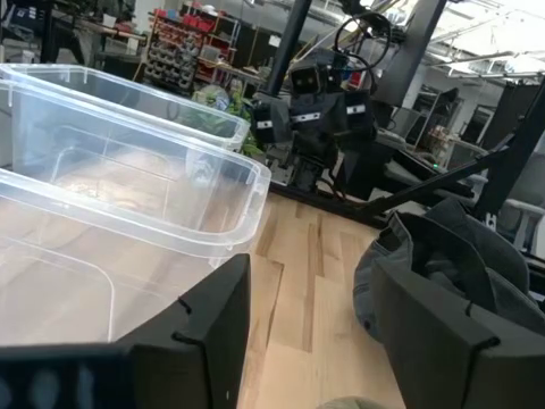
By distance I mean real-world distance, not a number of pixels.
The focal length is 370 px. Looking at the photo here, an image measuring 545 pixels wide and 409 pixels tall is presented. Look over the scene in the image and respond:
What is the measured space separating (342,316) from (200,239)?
28.9cm

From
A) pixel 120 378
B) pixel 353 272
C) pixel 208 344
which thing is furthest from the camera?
pixel 353 272

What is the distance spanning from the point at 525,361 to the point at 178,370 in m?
0.047

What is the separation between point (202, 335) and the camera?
2.38 inches

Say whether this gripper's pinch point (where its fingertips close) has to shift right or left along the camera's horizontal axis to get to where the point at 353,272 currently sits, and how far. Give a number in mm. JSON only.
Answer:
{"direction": "right", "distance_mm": 107}

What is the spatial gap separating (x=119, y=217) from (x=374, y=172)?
101.9 centimetres

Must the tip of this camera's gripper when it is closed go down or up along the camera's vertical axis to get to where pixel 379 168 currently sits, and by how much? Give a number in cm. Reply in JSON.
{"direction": "up", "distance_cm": 12.9}

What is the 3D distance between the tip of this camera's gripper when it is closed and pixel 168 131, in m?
0.298

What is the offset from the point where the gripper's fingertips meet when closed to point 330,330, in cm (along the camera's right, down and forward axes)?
(5.0, 11.6, 28.5)

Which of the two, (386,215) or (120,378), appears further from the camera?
(386,215)

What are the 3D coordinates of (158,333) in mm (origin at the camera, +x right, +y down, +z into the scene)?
(-19, 22, 62)

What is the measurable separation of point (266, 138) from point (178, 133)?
0.250 m

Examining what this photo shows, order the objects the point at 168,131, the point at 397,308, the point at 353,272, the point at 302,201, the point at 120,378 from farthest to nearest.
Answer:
the point at 302,201 > the point at 353,272 > the point at 168,131 > the point at 397,308 > the point at 120,378

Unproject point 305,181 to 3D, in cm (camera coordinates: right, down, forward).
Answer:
(6.9, -4.8, 75.4)

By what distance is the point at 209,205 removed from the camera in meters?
0.392

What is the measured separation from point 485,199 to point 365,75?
0.355 m

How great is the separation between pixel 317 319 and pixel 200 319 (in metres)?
0.360

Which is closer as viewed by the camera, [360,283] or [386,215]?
[360,283]

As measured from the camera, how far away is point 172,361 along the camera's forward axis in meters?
0.046

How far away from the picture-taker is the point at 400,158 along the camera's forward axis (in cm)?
116.9

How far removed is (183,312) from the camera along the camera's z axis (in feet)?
0.227

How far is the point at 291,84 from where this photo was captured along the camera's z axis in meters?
0.597

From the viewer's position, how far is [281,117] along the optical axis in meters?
0.579

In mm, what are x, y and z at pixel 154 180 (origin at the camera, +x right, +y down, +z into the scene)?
(-125, -26, 394)

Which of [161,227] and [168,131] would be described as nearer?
[161,227]

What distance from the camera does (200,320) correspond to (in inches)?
2.60

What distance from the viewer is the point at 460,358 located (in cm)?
6.3
